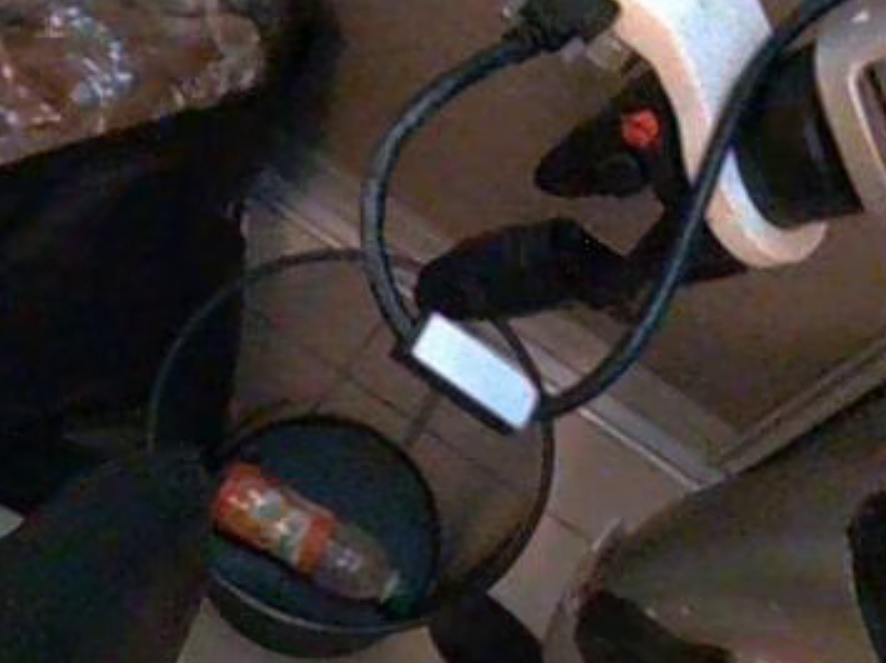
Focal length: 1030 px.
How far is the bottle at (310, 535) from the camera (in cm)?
74.5
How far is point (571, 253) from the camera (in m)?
0.322
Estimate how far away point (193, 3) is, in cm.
59.8
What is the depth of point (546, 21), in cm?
25.7
